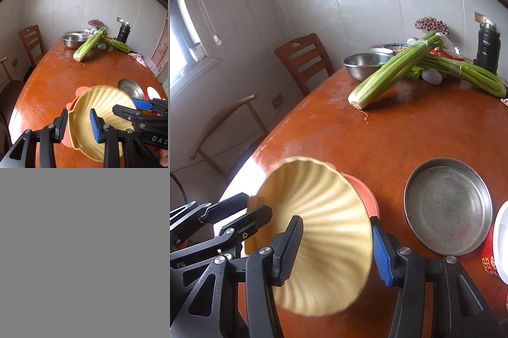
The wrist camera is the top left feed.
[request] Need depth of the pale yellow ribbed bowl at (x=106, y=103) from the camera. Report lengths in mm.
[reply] I'd estimate 153 mm.
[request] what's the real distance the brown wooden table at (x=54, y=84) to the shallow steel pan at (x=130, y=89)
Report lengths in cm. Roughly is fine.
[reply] About 29 cm, straight-line.
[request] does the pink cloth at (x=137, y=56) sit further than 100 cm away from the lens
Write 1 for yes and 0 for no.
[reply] 0
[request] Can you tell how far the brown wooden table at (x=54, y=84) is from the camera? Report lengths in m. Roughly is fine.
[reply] That's 0.25 m.
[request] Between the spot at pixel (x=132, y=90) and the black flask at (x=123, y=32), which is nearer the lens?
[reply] The spot at pixel (x=132, y=90) sits closer.
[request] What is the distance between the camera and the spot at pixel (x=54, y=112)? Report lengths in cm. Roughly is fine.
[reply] 18 cm.
